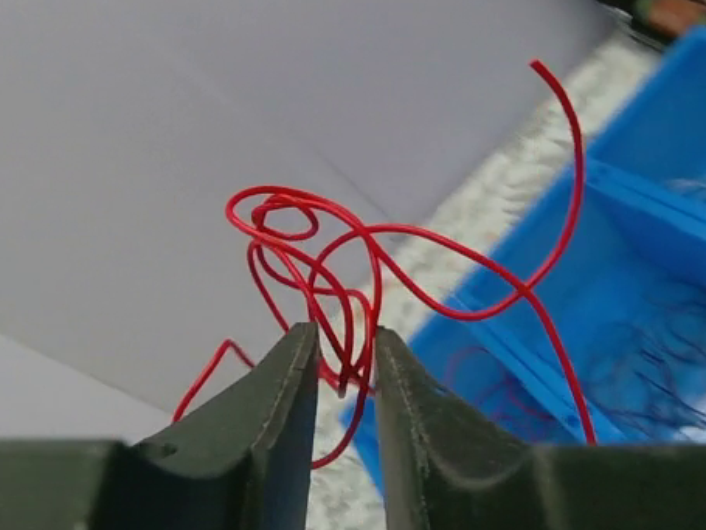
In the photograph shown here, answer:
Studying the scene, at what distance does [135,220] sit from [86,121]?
0.12 metres

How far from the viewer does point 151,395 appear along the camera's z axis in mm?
820

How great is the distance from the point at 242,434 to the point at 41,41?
2.087ft

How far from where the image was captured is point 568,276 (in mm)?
557

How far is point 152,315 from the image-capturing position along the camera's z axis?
0.77m

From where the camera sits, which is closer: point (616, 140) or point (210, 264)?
point (616, 140)

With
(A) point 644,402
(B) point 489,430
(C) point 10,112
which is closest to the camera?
(B) point 489,430

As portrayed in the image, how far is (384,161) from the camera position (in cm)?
76.5

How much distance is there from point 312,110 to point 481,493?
69.4 cm

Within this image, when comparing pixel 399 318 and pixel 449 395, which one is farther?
pixel 399 318

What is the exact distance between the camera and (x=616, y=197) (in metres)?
0.47

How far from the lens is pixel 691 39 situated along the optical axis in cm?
49.8

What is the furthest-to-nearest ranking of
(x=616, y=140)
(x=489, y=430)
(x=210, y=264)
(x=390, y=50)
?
(x=210, y=264)
(x=390, y=50)
(x=616, y=140)
(x=489, y=430)

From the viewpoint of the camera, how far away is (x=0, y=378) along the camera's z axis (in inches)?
25.90

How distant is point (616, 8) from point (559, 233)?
1.128 ft

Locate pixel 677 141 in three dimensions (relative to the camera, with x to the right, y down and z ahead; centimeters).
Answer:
(28.4, -10.8, 52.9)

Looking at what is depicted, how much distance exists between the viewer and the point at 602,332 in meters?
0.54

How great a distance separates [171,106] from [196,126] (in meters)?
0.03

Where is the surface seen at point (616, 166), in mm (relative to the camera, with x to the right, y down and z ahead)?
(226, -84, 521)

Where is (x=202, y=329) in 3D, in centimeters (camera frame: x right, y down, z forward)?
(-19.7, 8.4, 79.7)

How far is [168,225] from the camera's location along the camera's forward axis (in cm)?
71.9

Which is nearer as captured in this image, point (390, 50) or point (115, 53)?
point (115, 53)

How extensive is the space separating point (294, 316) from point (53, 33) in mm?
436
